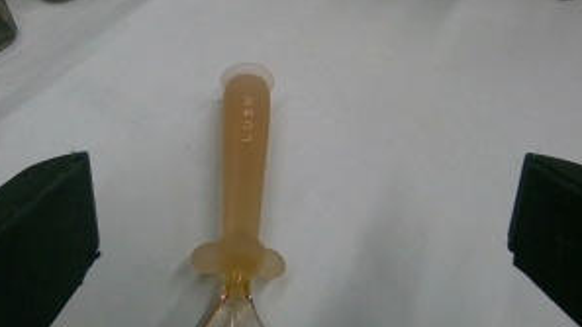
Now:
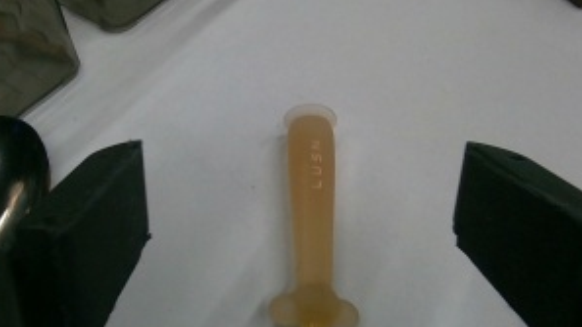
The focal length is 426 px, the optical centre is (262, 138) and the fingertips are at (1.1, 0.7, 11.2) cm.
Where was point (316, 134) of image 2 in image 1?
[250, 91]
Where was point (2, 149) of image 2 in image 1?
out of view
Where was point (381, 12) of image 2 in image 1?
out of view
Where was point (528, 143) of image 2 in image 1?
[466, 108]
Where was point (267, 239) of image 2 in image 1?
[199, 196]
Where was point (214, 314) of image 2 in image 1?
[138, 266]
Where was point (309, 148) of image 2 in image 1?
[242, 104]
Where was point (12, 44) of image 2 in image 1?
out of view
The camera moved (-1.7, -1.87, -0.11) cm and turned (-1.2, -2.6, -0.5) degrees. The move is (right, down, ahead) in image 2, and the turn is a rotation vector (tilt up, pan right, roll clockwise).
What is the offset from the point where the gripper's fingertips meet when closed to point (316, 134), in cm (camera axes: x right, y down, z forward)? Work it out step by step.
Same point in image 1: (250, 91)
Lens distortion: small
Corrected for the turn = (250, 91) rotated by (1.2, 2.6, 0.5) degrees = (270, 82)
Disparity in y = 82 - 134 = -52 px
Pixels from centre = 82 - 138 = -56 px
Depth = (focal length * move down - pixels from centre * move ahead) / disparity = (426 * (-1.87) - (-56) * (-0.11)) / (-52) = (-796.62 - 6.16) / (-52) = -802.78 / (-52) = 15.4 cm
Right of the camera = (x - centre x) * depth / focal length = (316 - 262) * 15.4 / 426 = 2.0 cm
Down from the camera = (y - centre y) * depth / focal length = (134 - 138) * 15.4 / 426 = -0.1 cm
Offset = (right, down, depth) - fingertips = (2.0, -0.1, 15.4) - (1.1, 0.7, 11.2) = (0.9, -0.8, 4.2) cm
Between the fingers? no
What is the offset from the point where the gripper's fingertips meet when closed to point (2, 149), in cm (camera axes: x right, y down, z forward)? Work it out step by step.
Same point in image 1: out of view, so can't triangulate
Depth by eye: about 14.2 cm
Right of the camera = (x - centre x) * depth / focal length = (2 - 262) * 14.2 / 426 = -8.7 cm
Down from the camera = (y - centre y) * depth / focal length = (149 - 138) * 14.2 / 426 = 0.4 cm
Offset = (right, down, depth) - fingertips = (-8.7, 0.4, 14.2) - (1.1, 0.7, 11.2) = (-9.8, -0.3, 3.0) cm
Between the fingers? no
